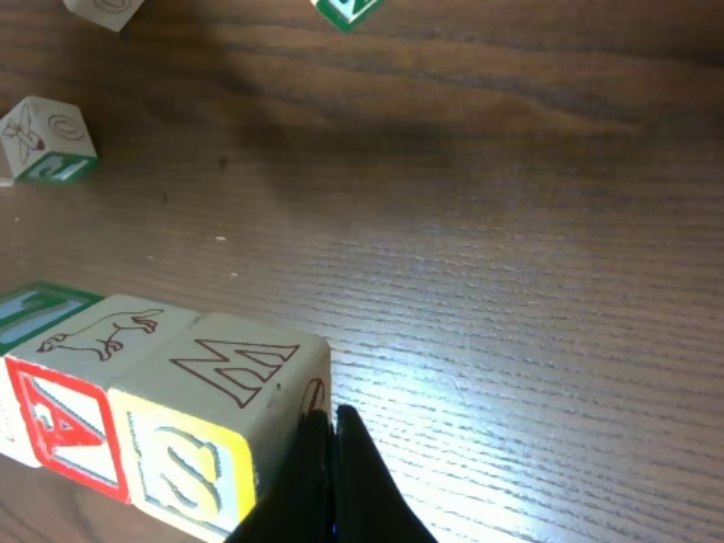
<question>How much distance separates the camera from the point at x=157, y=52? Answer in inches. Number only.</question>
<answer>8.8</answer>
<question>Please tell me the depth of the point at x=189, y=355 as seen from the camera. Answer in inches. Number only.</question>
<answer>3.7</answer>
<question>ok so the point at x=408, y=243 and the point at x=133, y=254, which one is further away from the camera in this shot</question>
<answer>point at x=133, y=254</answer>
